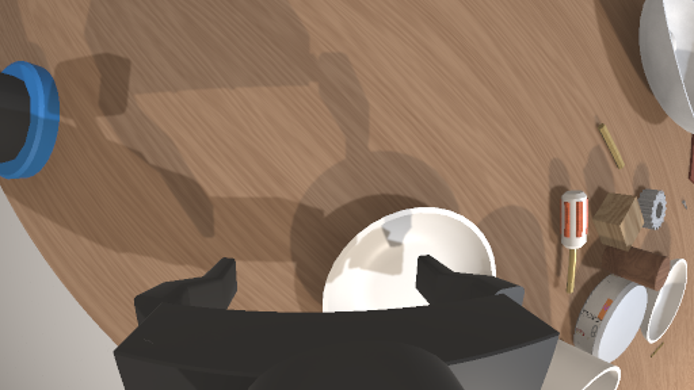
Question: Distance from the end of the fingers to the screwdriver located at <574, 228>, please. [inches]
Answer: About 6.9 in from the screwdriver located at <574, 228>.

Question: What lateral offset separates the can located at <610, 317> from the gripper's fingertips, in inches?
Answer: 9.1 in right to line up with the can located at <610, 317>.

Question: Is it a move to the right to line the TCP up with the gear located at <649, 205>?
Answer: yes

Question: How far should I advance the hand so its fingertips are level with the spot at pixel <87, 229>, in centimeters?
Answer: About 2.0 cm.

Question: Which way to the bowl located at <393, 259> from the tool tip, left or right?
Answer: It's right for the bowl located at <393, 259>.

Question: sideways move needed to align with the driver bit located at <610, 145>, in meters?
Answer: Roughly 0.237 m right.

